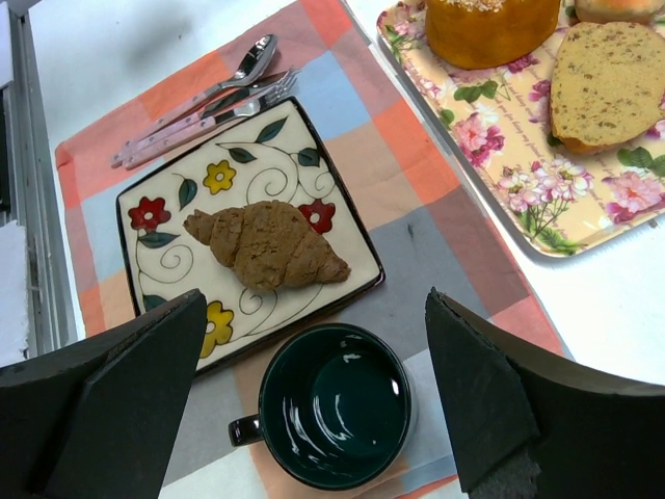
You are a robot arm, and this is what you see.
Find any bread. Give the pixel, then the depth in inches. Format: JSON
Answer: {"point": [268, 244], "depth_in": 11.9}
Point to a dark mug, then give the depth in inches. Format: JSON
Answer: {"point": [334, 405], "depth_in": 11.3}
Between the point at (483,412) and the point at (240,119), what's closest to the camera? Format: JSON
Answer: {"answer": "point at (483,412)"}
I want to know how far the point at (603,316) is from the camera. Report lengths in inches. Format: JSON
Answer: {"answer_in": 10.7}
